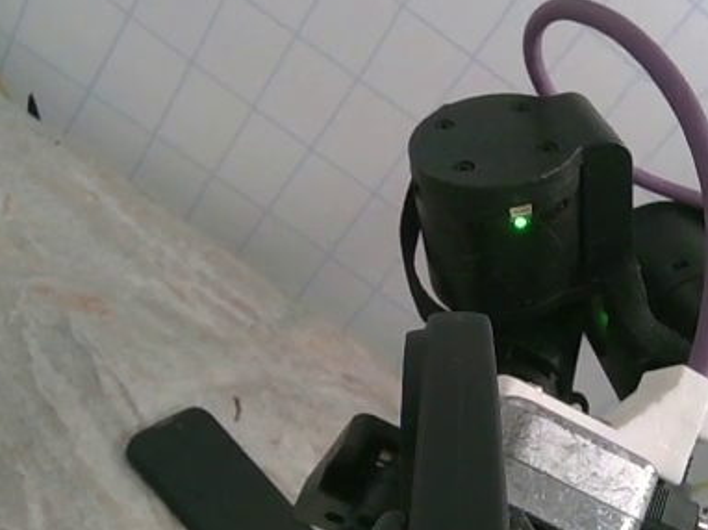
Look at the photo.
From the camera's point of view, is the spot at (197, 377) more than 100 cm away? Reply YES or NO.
NO

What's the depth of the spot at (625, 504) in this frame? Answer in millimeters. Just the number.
153

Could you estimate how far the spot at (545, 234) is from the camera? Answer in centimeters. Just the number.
22.9

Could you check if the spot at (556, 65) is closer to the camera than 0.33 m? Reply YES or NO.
NO

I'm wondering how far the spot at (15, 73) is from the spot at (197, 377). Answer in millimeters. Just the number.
413

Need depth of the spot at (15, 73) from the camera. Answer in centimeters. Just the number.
78.8

